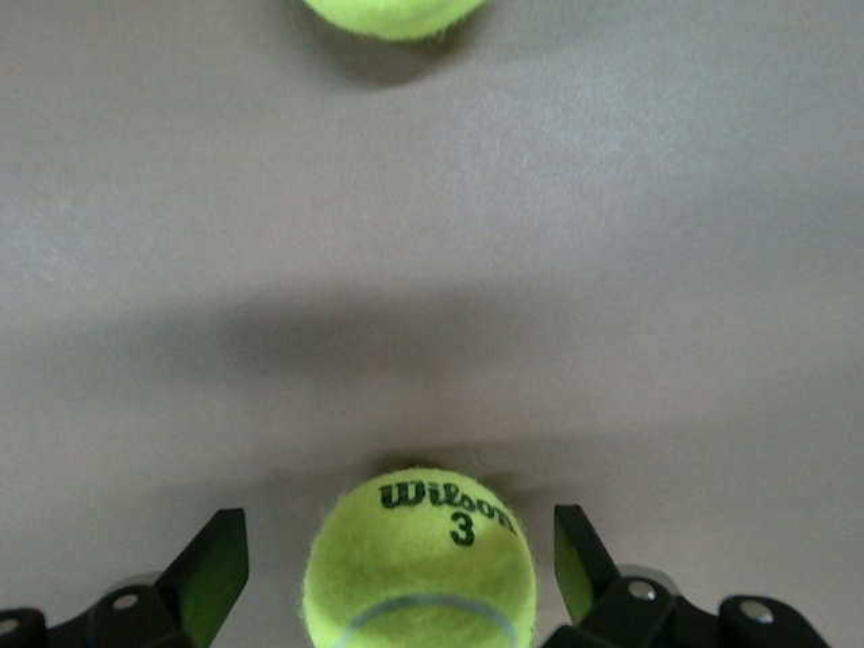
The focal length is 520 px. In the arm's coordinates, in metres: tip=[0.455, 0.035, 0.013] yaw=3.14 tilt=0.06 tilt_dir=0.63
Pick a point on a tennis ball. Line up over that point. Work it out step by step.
Tennis ball: pixel (423, 566)
Going straight down, the gripper lands at: (400, 516)
Offset right in the image ≈ 0.009 m
Offset up in the image ≈ 0.003 m
Image right, in the arm's axes = (cos(yaw), sin(yaw)) = (cos(3.14), sin(3.14)) = (-1.000, 0.002)
Image up, in the arm's axes = (-sin(yaw), cos(yaw)) = (-0.002, -1.000)
Move = offset right × image right + offset up × image up = 0.009 × (-1.000, 0.002) + 0.003 × (-0.002, -1.000) = (-0.009, -0.003) m
Goal = tip + move = (0.455, 0.035) + (-0.009, -0.003) = (0.446, 0.032) m
Length of the move = √((-0.009)² + (-0.003)²) = 0.009 m
Lined up to begin with (within 0.02 m)? 0.009 < 0.02, so yes
